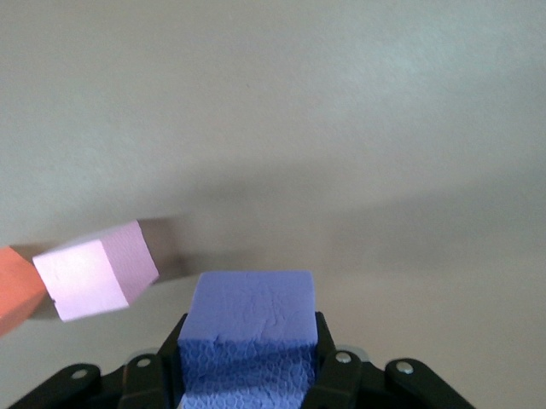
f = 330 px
Q: As seen in the photo, which lies farther from the camera: the surface at x=192, y=244 or the pink block?
A: The surface at x=192, y=244 is the more distant one.
Q: In this photo, does the surface at x=73, y=16 lie less than 0.5 meters from the point the shot was taken from? Yes or no?
A: yes
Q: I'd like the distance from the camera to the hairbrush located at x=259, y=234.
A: This photo doesn't show any hairbrush.
Q: What depth would a depth sensor at the camera report for the surface at x=408, y=137?
A: Somewhere near 0.273 meters.
Q: distance the surface at x=488, y=123 and the purple block located at x=248, y=328
A: 0.256 meters or so.
